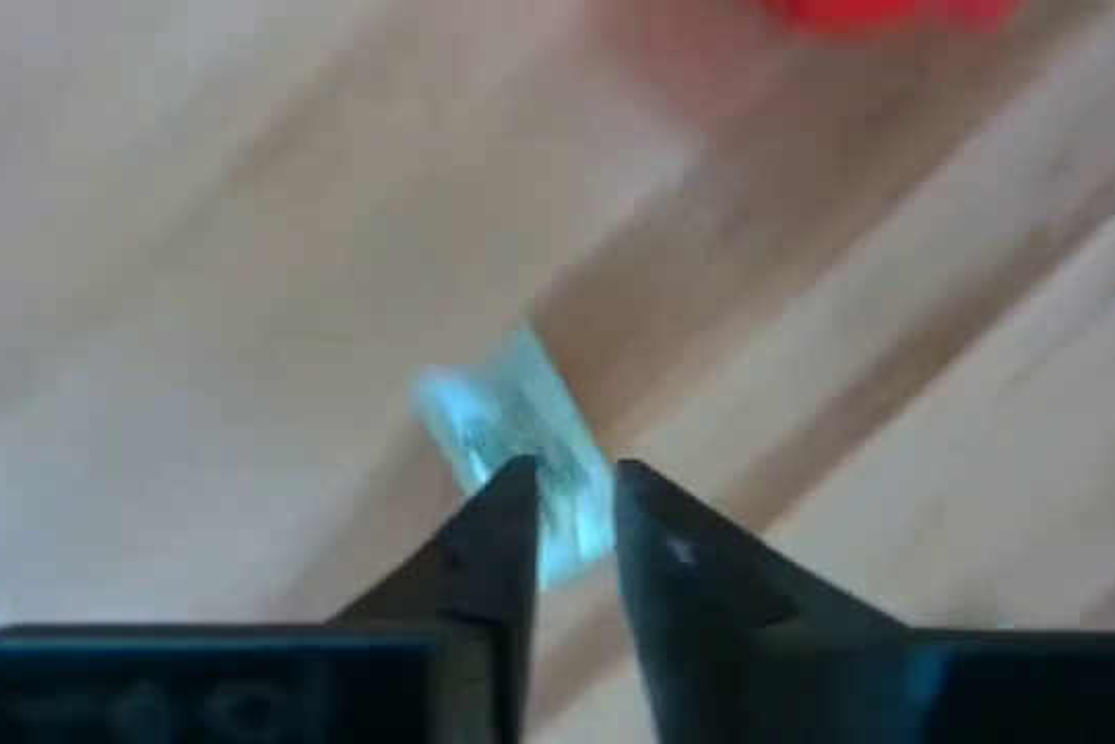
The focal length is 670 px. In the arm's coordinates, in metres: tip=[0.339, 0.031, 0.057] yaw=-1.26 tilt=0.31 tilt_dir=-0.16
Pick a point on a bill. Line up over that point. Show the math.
Bill: pixel (519, 439)
Where the gripper would land: (532, 439)
Gap right in the image: about -0.003 m
Gap up in the image: about 0.000 m
Image right, in the arm's axes = (cos(yaw), sin(yaw)) = (cos(-1.26), sin(-1.26)) = (0.306, -0.952)
Image up, in the arm's axes = (-sin(yaw), cos(yaw)) = (0.952, 0.306)
Move = gap right * image right + gap up * image up = -0.003 * (0.306, -0.952) + 0.000 * (0.952, 0.306) = (-0.001, 0.003) m
New position = tip + move = (0.339, 0.031) + (-0.001, 0.003) = (0.338, 0.034) m
Distance to move = sqrt((-0.001)^2 + 0.003^2) = 0.003 m
Lined up already (within 0.02 m)? 0.003 < 0.02, so yes
